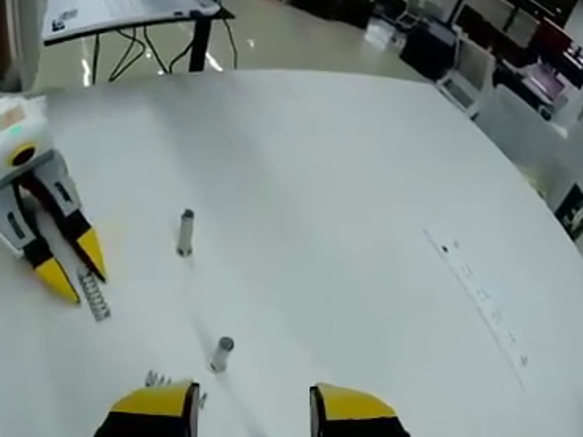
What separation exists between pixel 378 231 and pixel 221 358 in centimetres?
27.9

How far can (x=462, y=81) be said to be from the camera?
86.51 inches

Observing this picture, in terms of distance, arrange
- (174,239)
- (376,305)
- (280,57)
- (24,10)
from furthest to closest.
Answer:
(280,57) → (24,10) → (376,305) → (174,239)

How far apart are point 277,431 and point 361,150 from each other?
0.45 metres

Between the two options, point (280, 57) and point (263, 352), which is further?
point (280, 57)

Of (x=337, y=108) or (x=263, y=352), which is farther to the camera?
(x=337, y=108)

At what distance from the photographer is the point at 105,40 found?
2278mm

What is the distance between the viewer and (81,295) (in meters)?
0.26

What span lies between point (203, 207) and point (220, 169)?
0.07 metres

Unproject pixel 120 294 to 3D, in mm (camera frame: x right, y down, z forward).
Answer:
(-156, 69, 273)

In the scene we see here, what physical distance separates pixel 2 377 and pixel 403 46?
18.028ft

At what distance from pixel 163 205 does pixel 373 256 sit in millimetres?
258

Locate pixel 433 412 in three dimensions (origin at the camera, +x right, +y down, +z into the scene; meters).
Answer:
(0.160, 0.202, 0.293)

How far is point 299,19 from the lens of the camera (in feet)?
13.28

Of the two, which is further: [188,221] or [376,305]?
[376,305]

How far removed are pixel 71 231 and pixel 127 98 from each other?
12.09 inches

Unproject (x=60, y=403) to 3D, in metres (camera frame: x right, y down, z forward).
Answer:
(-0.183, 0.149, 0.191)

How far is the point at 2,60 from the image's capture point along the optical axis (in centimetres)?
130.0

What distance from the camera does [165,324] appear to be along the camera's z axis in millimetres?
271

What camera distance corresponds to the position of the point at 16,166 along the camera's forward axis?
0.20 m

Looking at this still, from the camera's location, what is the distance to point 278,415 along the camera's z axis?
0.823ft

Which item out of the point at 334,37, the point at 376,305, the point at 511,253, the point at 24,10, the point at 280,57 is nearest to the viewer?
the point at 376,305

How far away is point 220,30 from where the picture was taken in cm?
296.8
